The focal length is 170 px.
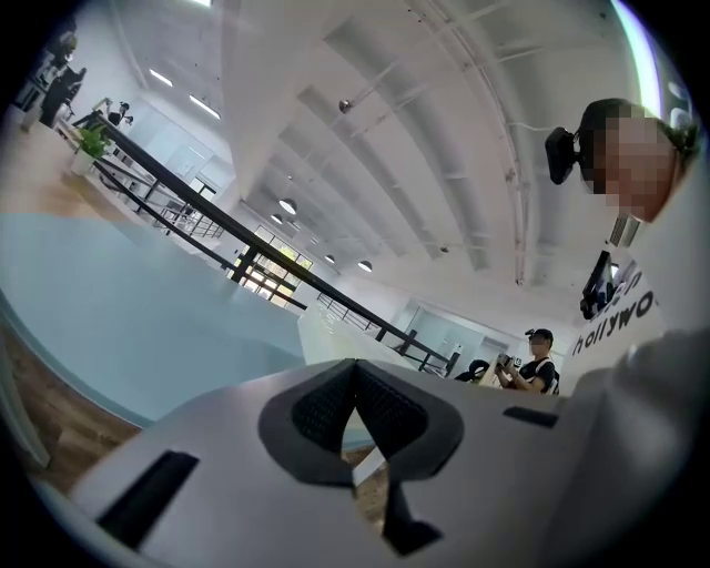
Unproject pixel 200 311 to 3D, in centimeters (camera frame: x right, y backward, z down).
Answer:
(-42.1, -35.4, 8.1)

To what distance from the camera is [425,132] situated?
1.91 metres

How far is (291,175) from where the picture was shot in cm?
387.0

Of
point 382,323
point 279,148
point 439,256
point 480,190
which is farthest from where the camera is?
point 439,256

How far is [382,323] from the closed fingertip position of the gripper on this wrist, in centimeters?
153.5

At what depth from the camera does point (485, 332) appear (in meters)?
4.00

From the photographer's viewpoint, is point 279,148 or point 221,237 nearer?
point 279,148

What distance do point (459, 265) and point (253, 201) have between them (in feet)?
22.85

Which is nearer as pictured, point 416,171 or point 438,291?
point 416,171

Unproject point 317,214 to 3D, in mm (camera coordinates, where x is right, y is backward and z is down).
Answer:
(-1196, -4969, -2083)

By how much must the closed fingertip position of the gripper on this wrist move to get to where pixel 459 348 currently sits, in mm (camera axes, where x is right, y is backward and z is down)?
(2279, -3119, 1442)

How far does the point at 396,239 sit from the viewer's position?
4.63 metres

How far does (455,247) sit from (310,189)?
401.8 centimetres

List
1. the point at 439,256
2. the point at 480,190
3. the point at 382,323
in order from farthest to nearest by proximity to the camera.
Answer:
the point at 439,256 > the point at 480,190 > the point at 382,323

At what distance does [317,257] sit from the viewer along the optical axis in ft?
22.81

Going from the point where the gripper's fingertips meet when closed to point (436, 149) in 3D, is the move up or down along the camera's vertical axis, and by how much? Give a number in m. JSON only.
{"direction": "up", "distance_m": 2.108}

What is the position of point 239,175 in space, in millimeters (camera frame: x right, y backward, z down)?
(-2985, -3356, -2696)

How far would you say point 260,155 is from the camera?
3.22m

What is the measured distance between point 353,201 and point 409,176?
5.466ft

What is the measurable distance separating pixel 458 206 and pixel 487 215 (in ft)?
1.86

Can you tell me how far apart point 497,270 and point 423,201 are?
99.21 inches

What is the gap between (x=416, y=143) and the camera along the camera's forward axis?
1950mm

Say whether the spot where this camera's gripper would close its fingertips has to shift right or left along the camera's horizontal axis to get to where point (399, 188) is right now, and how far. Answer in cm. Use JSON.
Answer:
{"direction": "right", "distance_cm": 90.4}

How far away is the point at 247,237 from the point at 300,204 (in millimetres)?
4624

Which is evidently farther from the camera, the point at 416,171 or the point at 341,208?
the point at 341,208

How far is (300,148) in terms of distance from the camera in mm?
3115

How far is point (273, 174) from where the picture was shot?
3.96m
